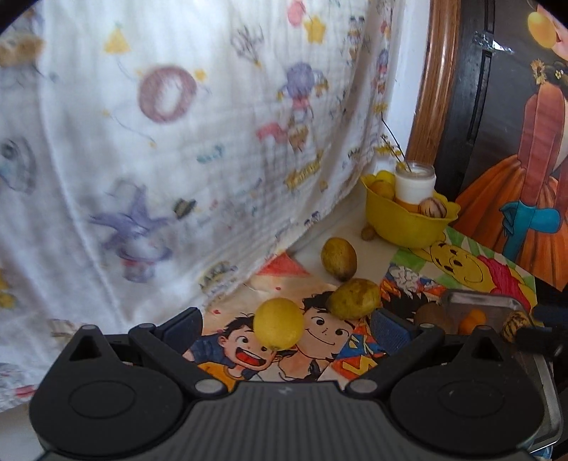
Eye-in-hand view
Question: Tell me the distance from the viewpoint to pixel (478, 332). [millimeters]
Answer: About 75 mm.

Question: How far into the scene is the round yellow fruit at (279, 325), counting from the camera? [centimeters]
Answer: About 25.9 cm.

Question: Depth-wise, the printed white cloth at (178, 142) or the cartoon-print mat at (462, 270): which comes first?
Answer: The printed white cloth.

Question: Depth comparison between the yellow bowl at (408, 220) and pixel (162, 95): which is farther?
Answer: The yellow bowl at (408, 220).

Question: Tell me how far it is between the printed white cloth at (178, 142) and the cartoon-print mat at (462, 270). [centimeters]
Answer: About 54.7 cm.

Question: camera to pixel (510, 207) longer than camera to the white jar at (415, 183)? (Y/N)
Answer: Y.

